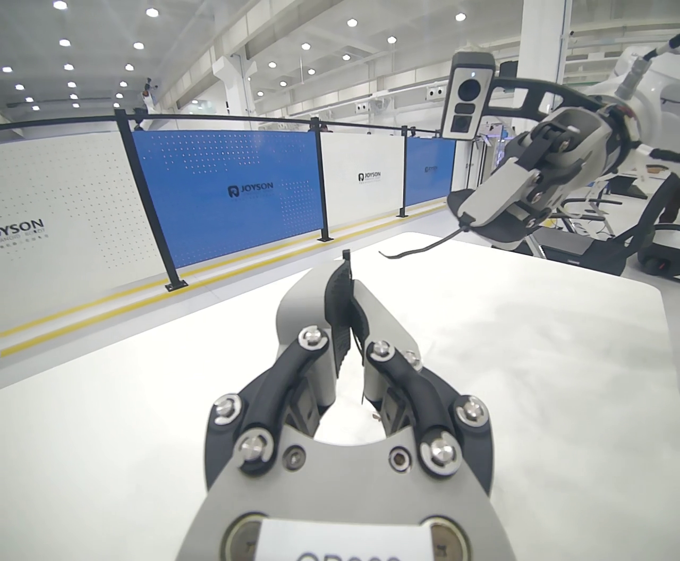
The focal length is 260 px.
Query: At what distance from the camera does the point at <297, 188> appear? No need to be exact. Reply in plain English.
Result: Its depth is about 2.3 metres.
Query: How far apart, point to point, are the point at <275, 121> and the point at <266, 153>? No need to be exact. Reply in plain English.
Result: I get 0.3 metres.
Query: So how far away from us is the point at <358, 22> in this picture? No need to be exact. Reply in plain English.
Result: Close to 5.5 metres.
